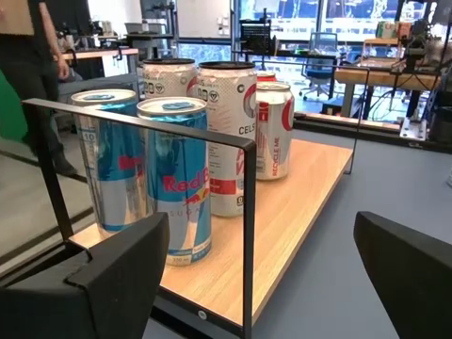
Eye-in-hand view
If you're looking at the slim blue can at (x=112, y=147) in the image and want to look at the white can at (x=273, y=92) next, which way do you shift your gaze, right or left?
a: right
b: left
Answer:
a
Which should a helper touch first if told to work through the objects from right to left in this photo, the white can at (x=273, y=92) or the slim blue can at (x=112, y=147)?
a: the slim blue can
b: the white can
Answer:
b
A shout from the camera bounces off each object. Which of the slim blue can at (x=112, y=147) or the white can at (x=273, y=92) sends its echo back quicker?
a: the white can
b: the slim blue can
Answer:
b
In a re-render with exponential distance fog, which would show stronger contrast, the white can at (x=273, y=92) or the slim blue can at (x=112, y=147)?
a: the white can
b: the slim blue can
Answer:
b
Working up from the photo's lower edge, would the slim blue can at (x=112, y=147) be met later than the white can at (x=273, y=92)?
a: yes
b: no
Answer:
b
